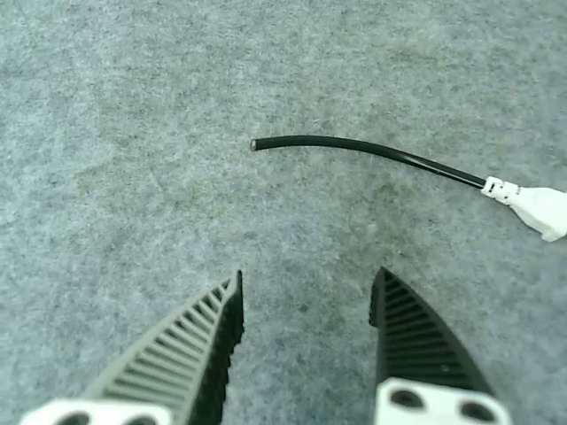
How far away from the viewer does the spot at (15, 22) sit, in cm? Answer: 24.6
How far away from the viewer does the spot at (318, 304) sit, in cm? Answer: 17.6
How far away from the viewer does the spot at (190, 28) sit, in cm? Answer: 24.4
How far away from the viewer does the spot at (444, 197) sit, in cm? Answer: 19.9
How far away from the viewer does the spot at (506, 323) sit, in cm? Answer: 17.4
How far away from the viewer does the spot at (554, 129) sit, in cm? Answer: 21.7
